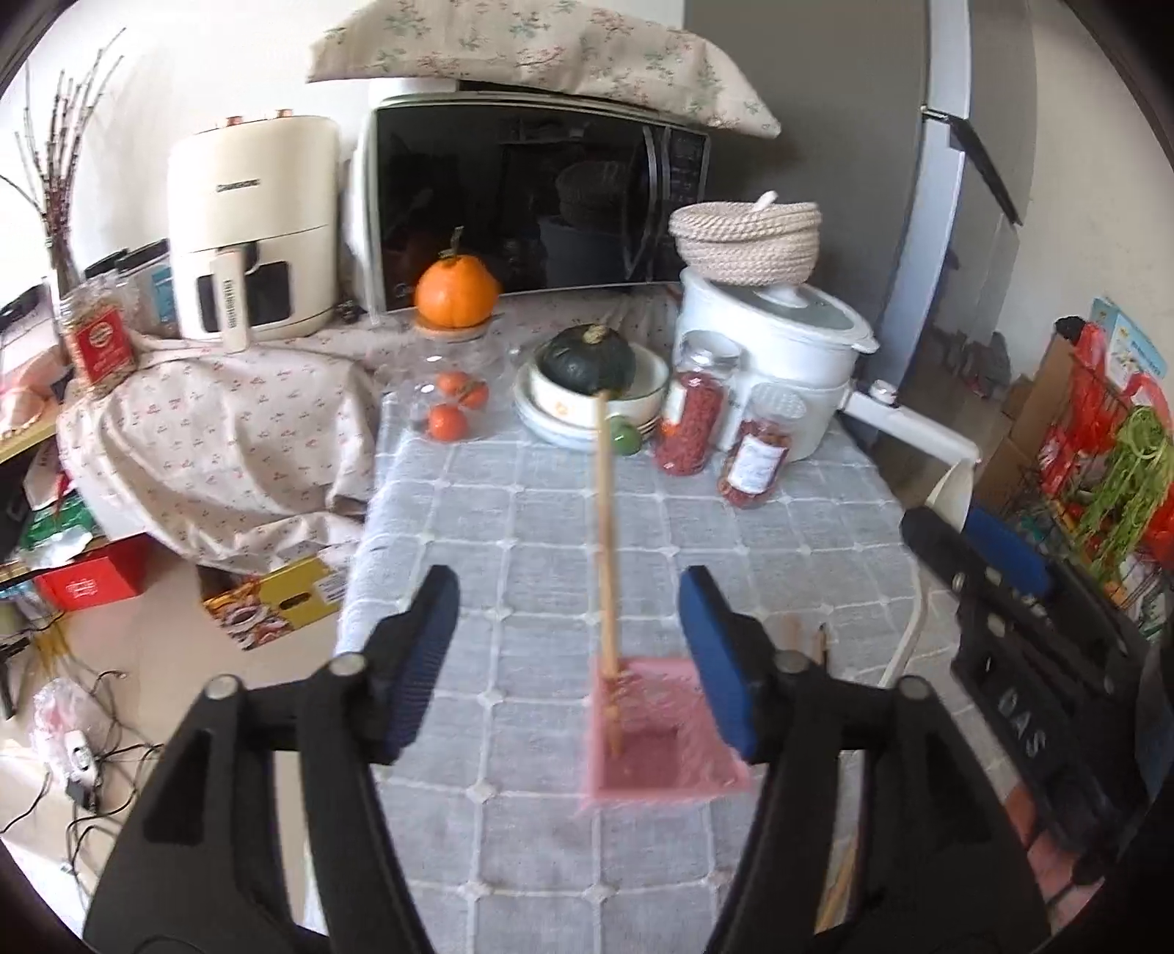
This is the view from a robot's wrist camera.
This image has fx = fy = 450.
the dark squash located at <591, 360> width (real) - 11 cm.
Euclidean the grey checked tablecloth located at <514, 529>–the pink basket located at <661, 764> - 23 cm.
